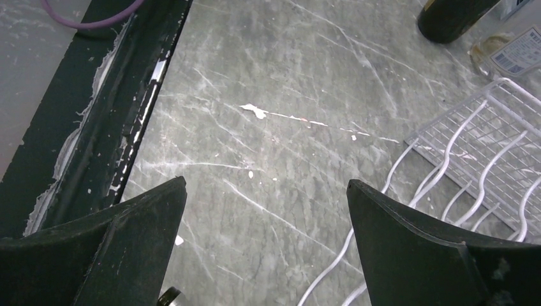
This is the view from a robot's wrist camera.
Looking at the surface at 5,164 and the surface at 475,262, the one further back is the surface at 5,164.
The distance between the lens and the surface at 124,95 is 13.2 in.
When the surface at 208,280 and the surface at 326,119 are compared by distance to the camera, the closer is the surface at 208,280.
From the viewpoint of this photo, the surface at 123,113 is 13.0 in away.
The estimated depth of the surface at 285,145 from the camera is 13.6 in.
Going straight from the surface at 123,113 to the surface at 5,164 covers 5.0 in.
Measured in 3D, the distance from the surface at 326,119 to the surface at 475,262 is 12.6 in.
